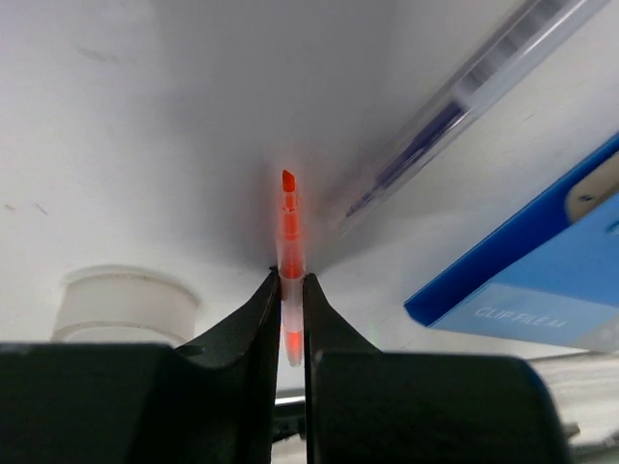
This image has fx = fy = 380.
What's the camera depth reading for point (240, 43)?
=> 3.0 in.
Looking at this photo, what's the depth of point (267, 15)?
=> 2.8 in.
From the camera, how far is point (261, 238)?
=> 5.0 in.
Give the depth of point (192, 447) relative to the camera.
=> 1.6 in.
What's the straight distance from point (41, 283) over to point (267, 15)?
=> 5.0 in.
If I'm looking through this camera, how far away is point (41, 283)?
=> 5.4 in.
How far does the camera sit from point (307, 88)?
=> 3.4 in.
